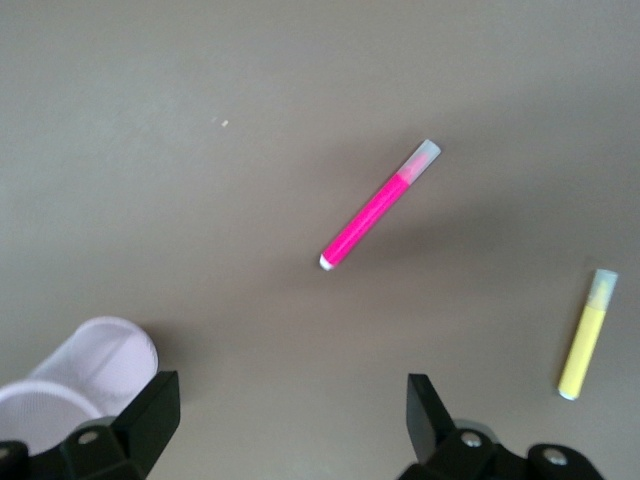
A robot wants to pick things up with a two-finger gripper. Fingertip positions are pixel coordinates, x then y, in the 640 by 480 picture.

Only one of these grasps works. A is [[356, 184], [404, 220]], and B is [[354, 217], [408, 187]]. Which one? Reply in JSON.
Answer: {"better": "A", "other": "too_narrow"}

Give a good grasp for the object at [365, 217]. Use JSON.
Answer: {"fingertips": [[351, 185], [401, 227]]}

